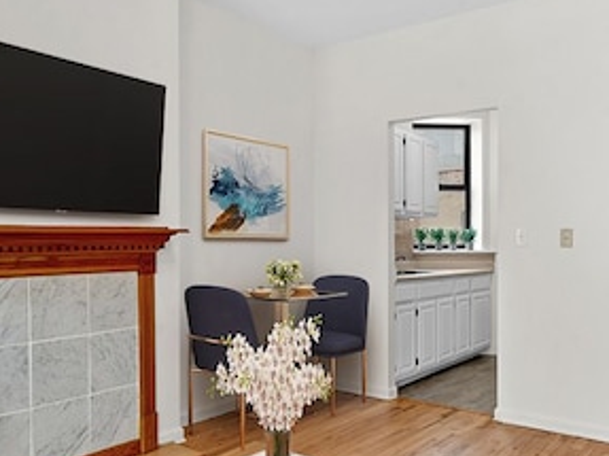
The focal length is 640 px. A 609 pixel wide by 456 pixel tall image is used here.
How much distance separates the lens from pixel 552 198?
3916mm

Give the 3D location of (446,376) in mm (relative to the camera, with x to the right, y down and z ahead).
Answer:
(1197, 1263, 5374)

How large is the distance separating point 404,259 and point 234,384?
452 centimetres

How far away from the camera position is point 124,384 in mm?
3237

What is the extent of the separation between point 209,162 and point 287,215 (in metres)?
0.83

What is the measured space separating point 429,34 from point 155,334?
2.72m

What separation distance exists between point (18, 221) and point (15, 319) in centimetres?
44

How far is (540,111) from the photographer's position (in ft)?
13.0

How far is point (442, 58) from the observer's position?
14.4 feet

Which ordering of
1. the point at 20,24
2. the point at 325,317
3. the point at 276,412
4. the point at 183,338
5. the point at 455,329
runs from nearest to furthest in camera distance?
the point at 276,412 → the point at 20,24 → the point at 183,338 → the point at 325,317 → the point at 455,329

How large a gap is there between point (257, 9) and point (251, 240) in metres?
1.53

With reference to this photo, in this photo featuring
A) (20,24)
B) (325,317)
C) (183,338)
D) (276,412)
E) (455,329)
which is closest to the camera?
(276,412)

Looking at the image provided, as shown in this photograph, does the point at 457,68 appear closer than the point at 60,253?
No

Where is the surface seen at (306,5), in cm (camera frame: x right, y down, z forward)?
(1, -142, 416)

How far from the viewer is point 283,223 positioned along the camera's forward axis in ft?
15.3

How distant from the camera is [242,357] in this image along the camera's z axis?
6.16ft

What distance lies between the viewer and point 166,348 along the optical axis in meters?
3.51

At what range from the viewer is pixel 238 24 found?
4.37 metres

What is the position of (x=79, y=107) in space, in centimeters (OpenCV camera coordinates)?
(-108, -57, 304)

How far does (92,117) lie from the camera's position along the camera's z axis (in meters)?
3.10

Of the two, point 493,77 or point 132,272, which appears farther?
point 493,77

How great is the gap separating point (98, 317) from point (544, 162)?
2.75 m

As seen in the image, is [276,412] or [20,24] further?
[20,24]
